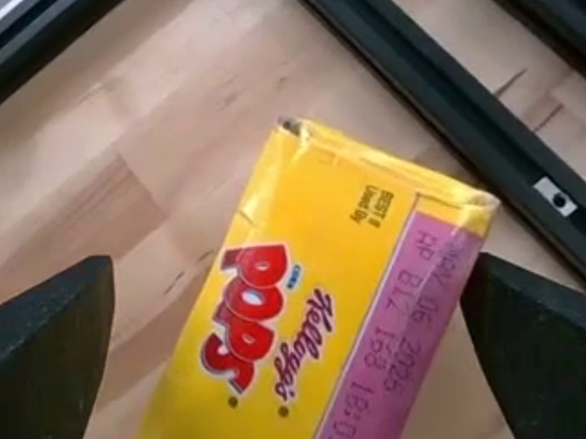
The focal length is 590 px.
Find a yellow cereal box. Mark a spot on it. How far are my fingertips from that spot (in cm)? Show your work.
Where the fingertips would meet: at (293, 277), depth ≈ 10.9 cm
Yellow cereal box: at (285, 394), depth ≈ 10.3 cm
Ahead = object depth - fingertip depth = 10.3 - 10.9 = -0.6 cm
Right of the fingertips ≈ -0.2 cm
Down from the fingertips ≈ 2.0 cm
Straight-line distance = √(ahead² + right² + down²) = √((-0.6)² + (-0.2)² + 2.0²) = 2.1 cm
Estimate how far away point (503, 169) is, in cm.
19.9
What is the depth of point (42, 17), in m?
0.259
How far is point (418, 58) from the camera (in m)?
0.219
